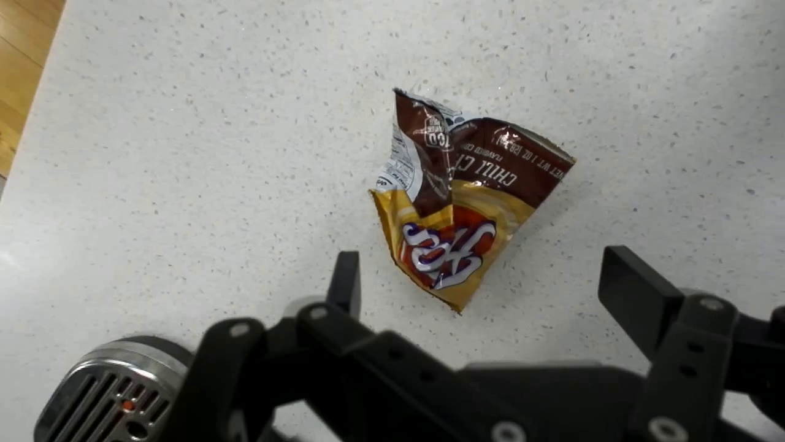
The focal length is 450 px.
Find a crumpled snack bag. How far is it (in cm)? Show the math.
Pixel: (490, 202)
Edge pixels: (390, 252), (490, 118)
Apparent size = sqrt((490 - 390)^2 + (252 - 118)^2) = 167 px
Real size ≈ 9.2 cm
Depth = focal length * real size / apparent size = 450 * 9.2 / 167 = 24.8 cm
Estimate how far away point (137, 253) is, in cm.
35.1
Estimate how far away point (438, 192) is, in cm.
25.2
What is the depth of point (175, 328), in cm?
37.3
